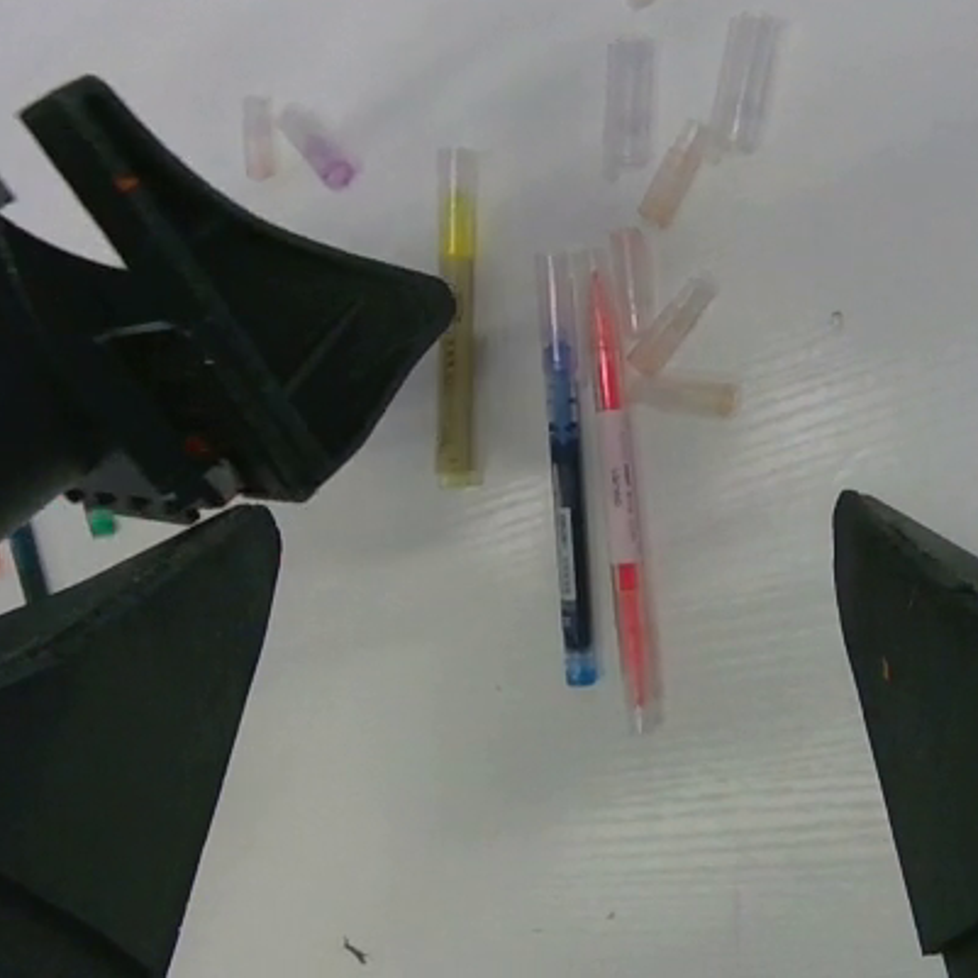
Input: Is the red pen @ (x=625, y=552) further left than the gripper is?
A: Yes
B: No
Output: B
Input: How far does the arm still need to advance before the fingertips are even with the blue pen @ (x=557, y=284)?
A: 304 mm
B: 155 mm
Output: B
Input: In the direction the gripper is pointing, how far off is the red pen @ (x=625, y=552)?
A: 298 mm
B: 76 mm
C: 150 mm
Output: B
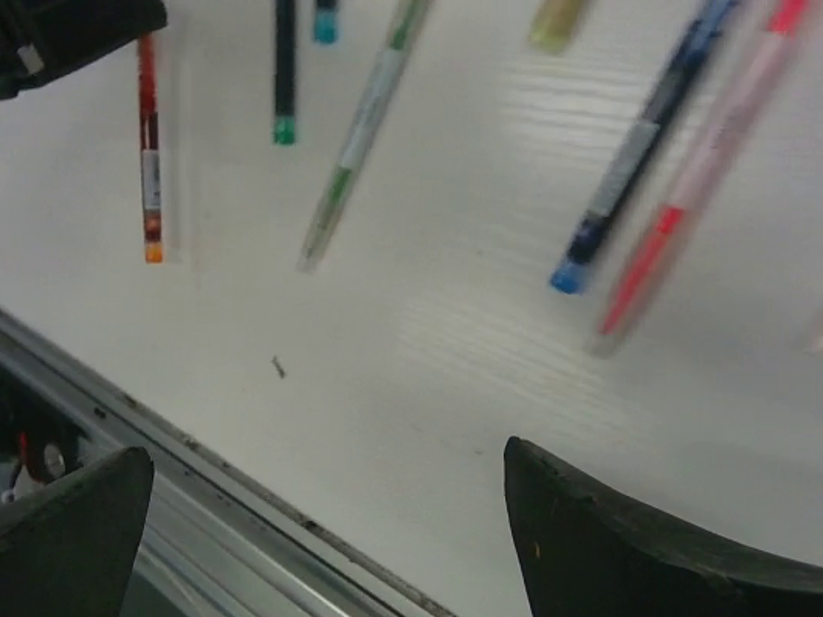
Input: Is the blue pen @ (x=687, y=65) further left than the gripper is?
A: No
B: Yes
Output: A
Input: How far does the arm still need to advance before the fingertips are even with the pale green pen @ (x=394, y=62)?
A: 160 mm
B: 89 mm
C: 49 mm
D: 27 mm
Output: A
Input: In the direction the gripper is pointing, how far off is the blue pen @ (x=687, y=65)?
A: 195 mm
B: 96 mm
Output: B
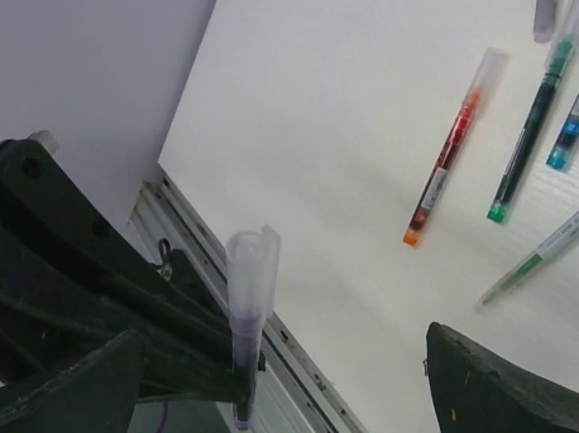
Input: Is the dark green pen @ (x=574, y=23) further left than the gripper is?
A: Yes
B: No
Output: B
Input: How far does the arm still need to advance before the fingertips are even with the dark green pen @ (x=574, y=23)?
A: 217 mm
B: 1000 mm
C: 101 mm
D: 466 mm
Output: A
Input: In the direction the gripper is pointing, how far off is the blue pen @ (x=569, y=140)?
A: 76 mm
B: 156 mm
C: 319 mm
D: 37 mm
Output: B
